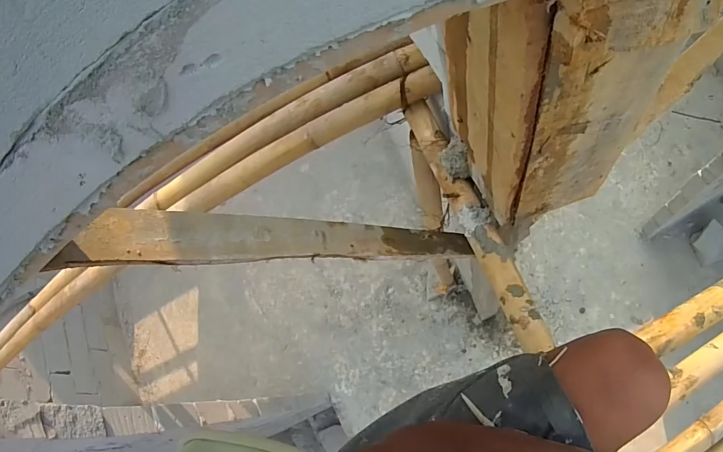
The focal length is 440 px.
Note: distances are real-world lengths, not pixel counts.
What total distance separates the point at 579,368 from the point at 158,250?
405mm

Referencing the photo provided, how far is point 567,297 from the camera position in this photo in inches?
82.89

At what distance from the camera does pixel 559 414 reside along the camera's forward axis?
29.8 centimetres

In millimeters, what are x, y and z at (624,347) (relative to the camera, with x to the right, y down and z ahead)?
(216, 101, 307)

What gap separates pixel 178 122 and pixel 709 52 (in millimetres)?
717

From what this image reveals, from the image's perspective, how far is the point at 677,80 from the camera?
1.791ft

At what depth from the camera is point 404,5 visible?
0.218 m

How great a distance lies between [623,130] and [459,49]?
0.239 metres

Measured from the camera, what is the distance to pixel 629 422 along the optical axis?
0.284 meters

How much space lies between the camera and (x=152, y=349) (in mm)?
2701

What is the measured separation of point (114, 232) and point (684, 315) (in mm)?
795

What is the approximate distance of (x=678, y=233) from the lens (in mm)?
1999

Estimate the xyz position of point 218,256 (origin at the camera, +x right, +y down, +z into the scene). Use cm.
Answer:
(-16.2, 3.0, 47.2)

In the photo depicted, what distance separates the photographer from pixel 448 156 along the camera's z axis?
0.771m

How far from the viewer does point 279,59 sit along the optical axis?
22.4 cm

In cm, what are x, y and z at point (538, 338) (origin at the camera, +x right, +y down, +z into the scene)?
(28.8, 18.5, 66.1)
